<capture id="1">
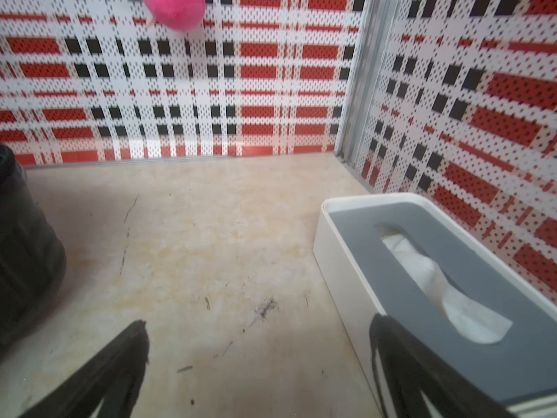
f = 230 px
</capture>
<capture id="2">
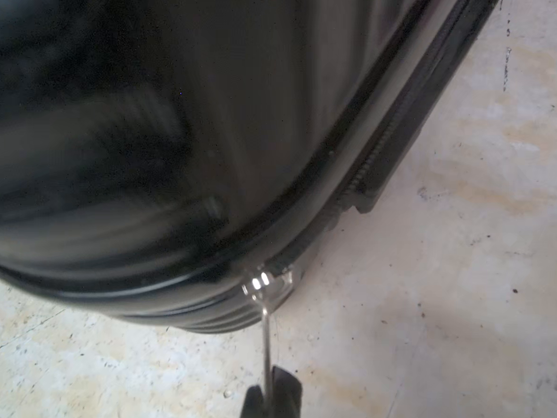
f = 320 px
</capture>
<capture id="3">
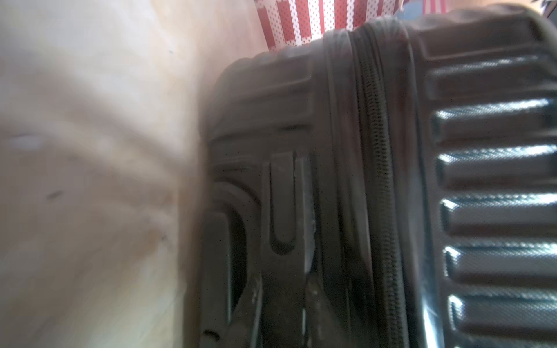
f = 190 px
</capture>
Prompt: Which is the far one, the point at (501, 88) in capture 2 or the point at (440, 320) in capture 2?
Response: The point at (501, 88) in capture 2

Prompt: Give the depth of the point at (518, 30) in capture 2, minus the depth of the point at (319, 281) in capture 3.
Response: 0.198 m

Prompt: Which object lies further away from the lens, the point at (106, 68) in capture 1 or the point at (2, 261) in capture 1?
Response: The point at (106, 68) in capture 1

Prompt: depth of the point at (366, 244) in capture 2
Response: About 0.215 m

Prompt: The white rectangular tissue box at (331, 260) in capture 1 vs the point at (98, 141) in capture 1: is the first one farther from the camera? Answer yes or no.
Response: No

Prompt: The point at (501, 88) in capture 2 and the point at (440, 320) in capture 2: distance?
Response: About 0.183 m

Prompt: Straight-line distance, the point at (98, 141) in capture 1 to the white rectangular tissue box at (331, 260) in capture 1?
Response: About 0.477 m

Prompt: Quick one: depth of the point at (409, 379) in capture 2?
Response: About 0.178 m

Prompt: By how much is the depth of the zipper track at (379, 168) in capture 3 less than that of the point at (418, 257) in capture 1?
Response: 0.127 m

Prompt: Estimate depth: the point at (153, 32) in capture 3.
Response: About 0.107 m

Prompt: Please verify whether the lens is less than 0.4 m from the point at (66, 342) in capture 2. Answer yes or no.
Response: Yes

